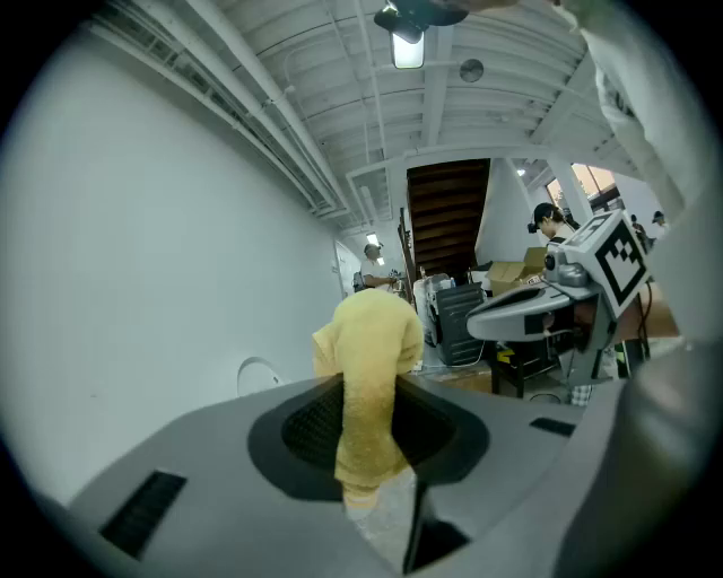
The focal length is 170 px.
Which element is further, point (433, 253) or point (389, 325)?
point (433, 253)

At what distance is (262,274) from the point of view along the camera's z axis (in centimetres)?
109.2

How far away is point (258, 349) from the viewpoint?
35.71 inches

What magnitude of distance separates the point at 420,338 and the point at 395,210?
304.7 centimetres

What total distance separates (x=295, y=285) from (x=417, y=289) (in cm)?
200.6

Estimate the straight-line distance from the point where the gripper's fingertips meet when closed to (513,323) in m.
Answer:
0.137

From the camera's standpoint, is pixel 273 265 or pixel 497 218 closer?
pixel 273 265

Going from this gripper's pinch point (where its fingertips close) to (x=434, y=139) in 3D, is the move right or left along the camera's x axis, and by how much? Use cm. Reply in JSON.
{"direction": "right", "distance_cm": 75.7}

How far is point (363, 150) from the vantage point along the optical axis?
1591 millimetres

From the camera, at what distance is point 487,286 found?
1.703m

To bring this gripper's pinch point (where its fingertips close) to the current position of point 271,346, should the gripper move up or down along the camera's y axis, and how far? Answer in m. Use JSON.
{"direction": "down", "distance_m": 0.314}

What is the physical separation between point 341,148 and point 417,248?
2.007 meters

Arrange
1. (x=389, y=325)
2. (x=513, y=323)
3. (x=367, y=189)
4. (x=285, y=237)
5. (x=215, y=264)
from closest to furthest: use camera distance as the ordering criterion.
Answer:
1. (x=389, y=325)
2. (x=513, y=323)
3. (x=215, y=264)
4. (x=285, y=237)
5. (x=367, y=189)

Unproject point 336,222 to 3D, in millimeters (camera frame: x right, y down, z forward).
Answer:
(-459, -1245, 2966)

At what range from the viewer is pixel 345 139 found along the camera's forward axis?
1.407 meters

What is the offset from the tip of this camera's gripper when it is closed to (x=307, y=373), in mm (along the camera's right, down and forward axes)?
(-461, 646, 1220)

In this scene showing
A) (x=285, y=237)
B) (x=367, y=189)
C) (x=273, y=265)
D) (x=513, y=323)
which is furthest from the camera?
(x=367, y=189)

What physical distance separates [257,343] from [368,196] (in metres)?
2.103

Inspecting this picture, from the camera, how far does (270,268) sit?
3.917ft

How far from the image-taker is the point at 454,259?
3.183 m

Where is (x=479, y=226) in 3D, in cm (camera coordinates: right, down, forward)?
(198.5, -108.9, 242.6)

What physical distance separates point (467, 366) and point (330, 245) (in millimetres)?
2432

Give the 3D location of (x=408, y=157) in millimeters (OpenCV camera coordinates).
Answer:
(490, -1395, 1474)

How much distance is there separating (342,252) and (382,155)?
71.37 inches

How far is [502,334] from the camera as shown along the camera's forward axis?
0.458 feet

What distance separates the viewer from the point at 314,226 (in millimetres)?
2162

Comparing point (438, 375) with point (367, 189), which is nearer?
point (438, 375)
